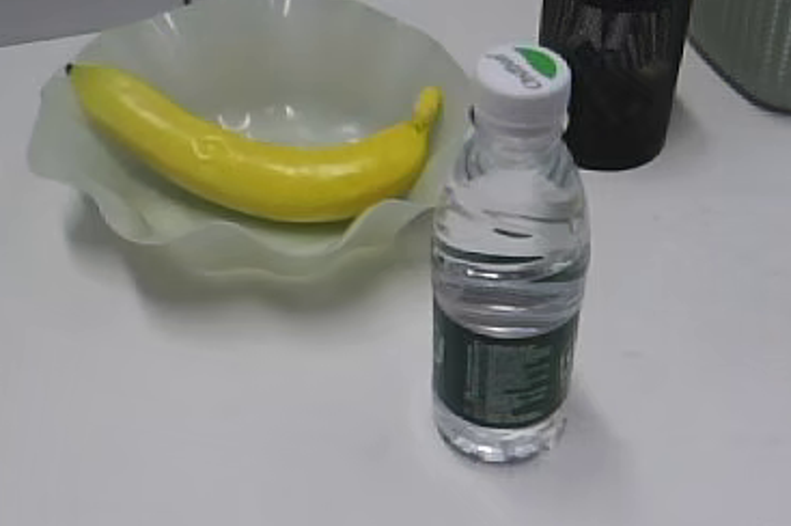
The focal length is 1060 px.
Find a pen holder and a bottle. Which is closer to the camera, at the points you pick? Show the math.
Pen holder: pixel (617, 37), depth: about 53.7 cm
Bottle: pixel (511, 242), depth: about 36.5 cm
Compare the depths: 36.5 < 53.7
Answer: bottle
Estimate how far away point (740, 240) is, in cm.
55.8
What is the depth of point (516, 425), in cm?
42.9
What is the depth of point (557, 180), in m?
0.36
